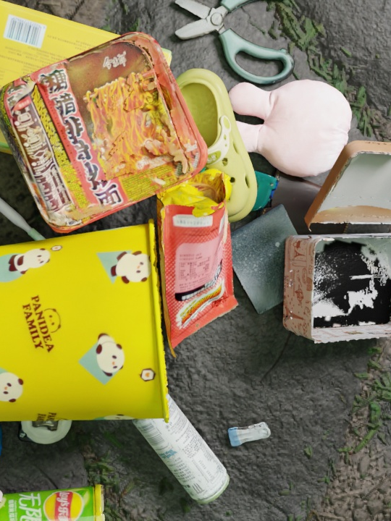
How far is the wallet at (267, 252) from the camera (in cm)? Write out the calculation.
Edges: (264, 213), (263, 312)
True size ≈ 12.9 cm
Size in pixels = √((264 − 263)² + (312 − 213)²) = 99 px
Focal length ≈ 660 px
Depth = focal length × true size / size in pixels = 660 × 12.9 / 99 = 86.0 cm
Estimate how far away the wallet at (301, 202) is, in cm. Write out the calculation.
Edges: (276, 172), (344, 230)
True size ≈ 11.8 cm
Size in pixels = √((344 − 276)² + (230 − 172)²) = 89 px
Depth = focal length × true size / size in pixels = 660 × 11.8 / 89 = 87.5 cm
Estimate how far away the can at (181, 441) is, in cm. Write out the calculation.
Edges: (151, 419), (215, 500)
True size ≈ 13.4 cm
Size in pixels = √((215 − 151)² + (500 − 419)²) = 103 px
Depth = focal length × true size / size in pixels = 660 × 13.4 / 103 = 85.9 cm
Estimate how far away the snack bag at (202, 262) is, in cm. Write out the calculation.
Edges: (215, 169), (174, 355)
True size ≈ 22.4 cm
Size in pixels = √((215 − 174)² + (355 − 169)²) = 190 px
Depth = focal length × true size / size in pixels = 660 × 22.4 / 190 = 77.8 cm
